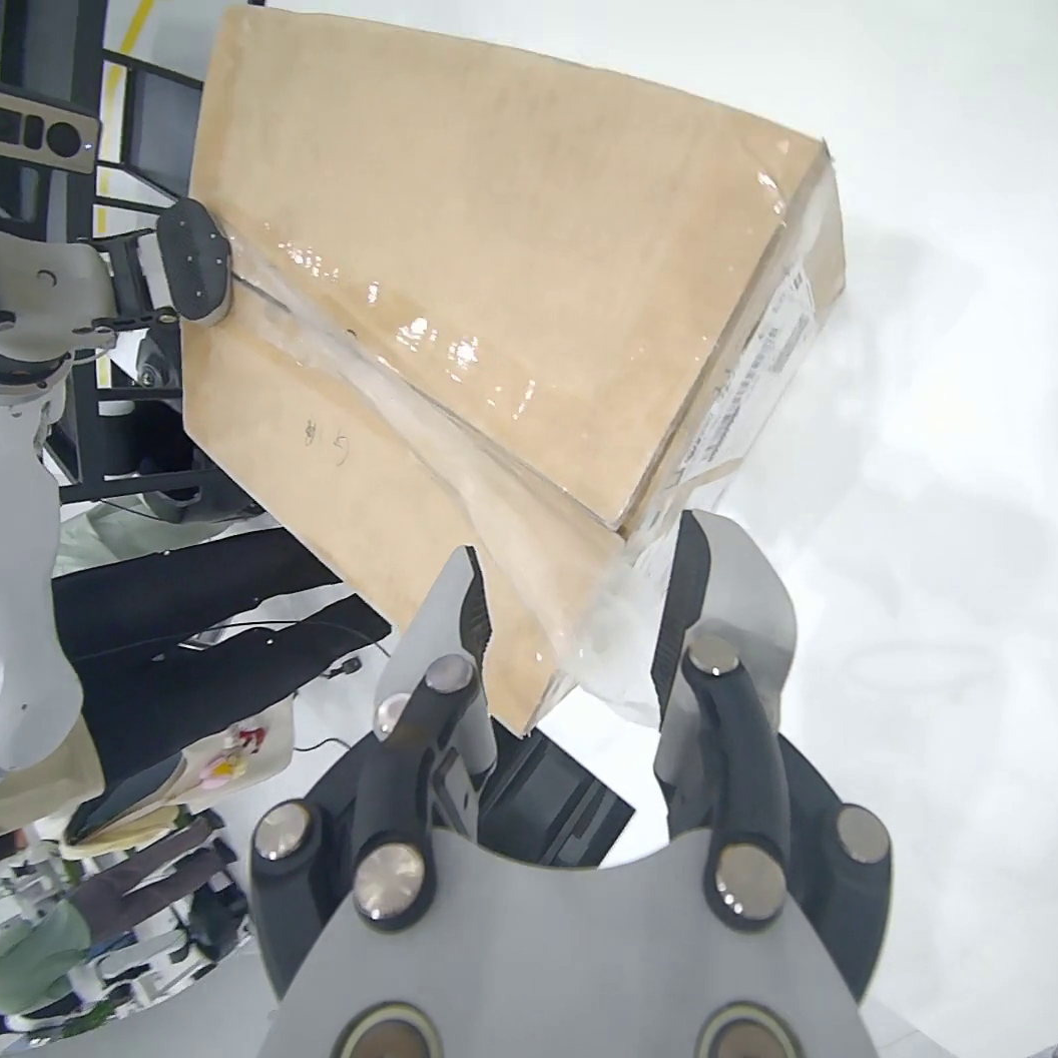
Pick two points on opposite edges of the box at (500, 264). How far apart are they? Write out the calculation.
Real span ≈ 24.0 cm
Opposite edges: (399, 624), (558, 61)
Span in the image = √((558 − 399)² + (624 − 61)²) = 585 px
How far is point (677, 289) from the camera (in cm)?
14.4
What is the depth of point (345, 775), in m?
0.076
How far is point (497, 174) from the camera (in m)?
0.164
